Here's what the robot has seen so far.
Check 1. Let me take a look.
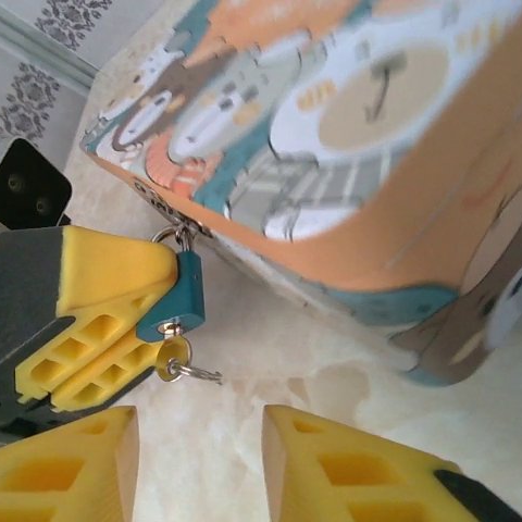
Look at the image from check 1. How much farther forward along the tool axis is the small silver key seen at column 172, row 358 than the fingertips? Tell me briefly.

About 4.1cm.

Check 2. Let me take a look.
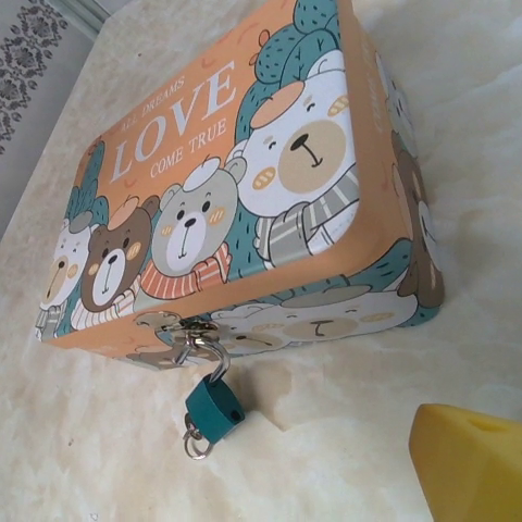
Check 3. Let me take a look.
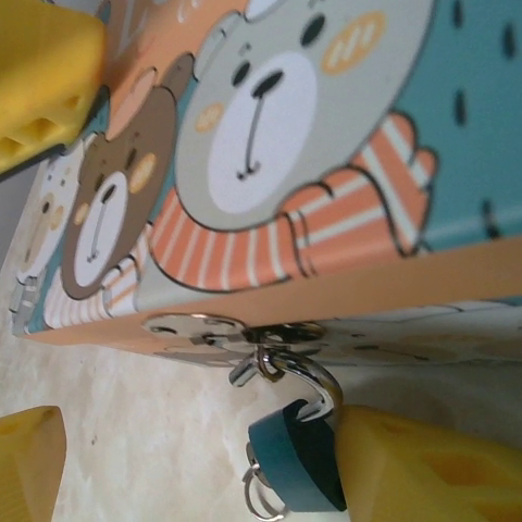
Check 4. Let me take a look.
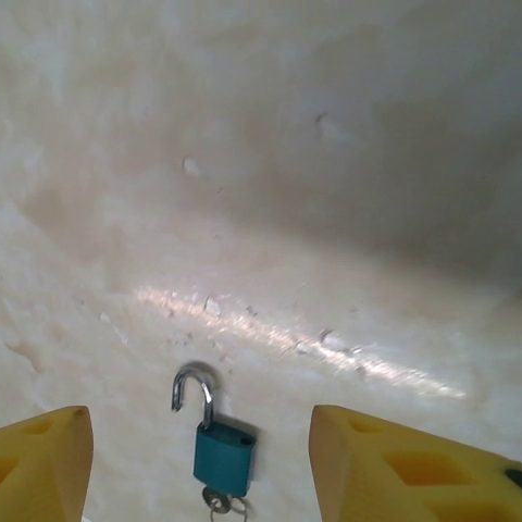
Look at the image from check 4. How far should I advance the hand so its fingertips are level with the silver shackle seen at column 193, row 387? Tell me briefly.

Estimated 7.3cm.

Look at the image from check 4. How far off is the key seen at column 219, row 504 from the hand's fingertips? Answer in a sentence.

That's about 11.6cm.

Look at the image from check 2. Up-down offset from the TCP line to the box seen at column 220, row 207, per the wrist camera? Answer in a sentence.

The box seen at column 220, row 207 is 2.7cm up.

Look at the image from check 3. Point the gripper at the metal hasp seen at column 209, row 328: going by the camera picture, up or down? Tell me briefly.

In the picture, up.

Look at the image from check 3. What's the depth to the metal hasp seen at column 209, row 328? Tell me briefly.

Somewhere near 7.4cm.

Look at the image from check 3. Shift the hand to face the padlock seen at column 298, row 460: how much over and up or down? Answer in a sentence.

It needs 2.1cm to the right and 0.6cm down.

